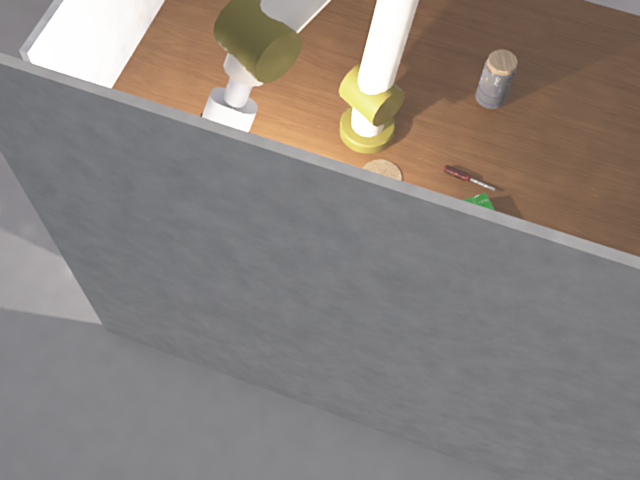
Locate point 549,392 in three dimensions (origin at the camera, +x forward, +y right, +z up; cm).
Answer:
(172.3, 49.2, -32.7)

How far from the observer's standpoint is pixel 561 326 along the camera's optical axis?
144.4 centimetres

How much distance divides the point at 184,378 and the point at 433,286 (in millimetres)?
1248

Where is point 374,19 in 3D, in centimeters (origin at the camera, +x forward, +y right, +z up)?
(163.7, 11.1, 44.9)

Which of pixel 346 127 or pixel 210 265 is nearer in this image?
pixel 210 265

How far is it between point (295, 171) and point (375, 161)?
0.638m

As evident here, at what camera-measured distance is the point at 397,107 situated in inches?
72.44

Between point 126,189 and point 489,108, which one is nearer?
point 126,189

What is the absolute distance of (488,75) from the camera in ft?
6.244

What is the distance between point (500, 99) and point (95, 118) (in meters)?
1.017

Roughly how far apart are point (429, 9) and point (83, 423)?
61.91 inches

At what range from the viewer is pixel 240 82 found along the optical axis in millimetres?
1363

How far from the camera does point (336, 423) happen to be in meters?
2.453

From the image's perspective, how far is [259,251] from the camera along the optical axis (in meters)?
1.627

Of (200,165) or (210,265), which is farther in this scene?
(210,265)

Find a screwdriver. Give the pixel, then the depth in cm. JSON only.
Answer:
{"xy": [463, 176], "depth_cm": 188.9}

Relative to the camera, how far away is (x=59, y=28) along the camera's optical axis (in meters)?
1.680

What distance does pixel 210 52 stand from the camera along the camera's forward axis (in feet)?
6.762
